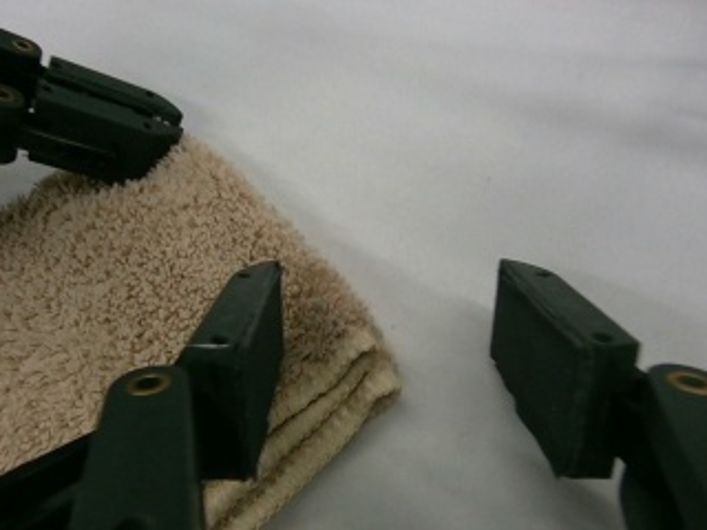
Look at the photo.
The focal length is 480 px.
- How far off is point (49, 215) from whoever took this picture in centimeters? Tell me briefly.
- Depth: 14.5cm.
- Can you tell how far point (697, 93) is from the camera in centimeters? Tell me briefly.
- About 13.8cm from the camera.
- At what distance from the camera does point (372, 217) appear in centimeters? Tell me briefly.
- Close to 14.1cm.
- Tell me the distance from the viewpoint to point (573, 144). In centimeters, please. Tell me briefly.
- Its depth is about 13.8cm.
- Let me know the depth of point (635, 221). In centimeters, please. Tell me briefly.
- About 12.3cm.
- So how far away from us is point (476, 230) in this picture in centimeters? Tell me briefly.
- About 13.2cm from the camera.
